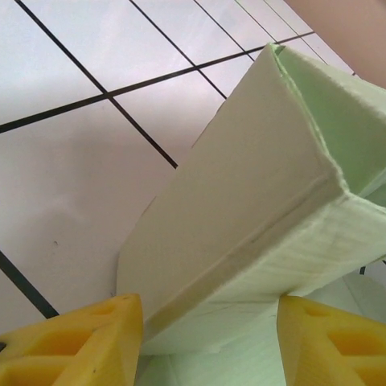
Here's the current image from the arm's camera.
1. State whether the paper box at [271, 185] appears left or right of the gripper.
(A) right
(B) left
A
